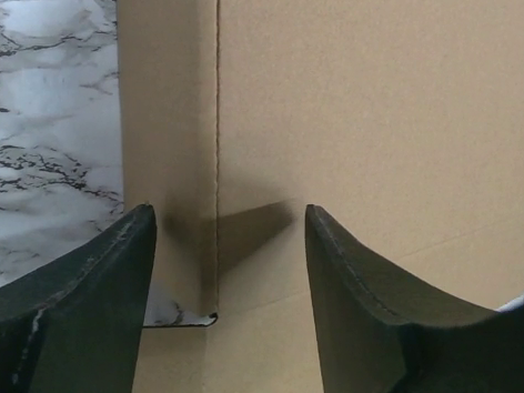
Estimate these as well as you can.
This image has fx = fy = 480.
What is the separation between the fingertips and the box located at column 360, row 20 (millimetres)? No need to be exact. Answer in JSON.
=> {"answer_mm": 76}
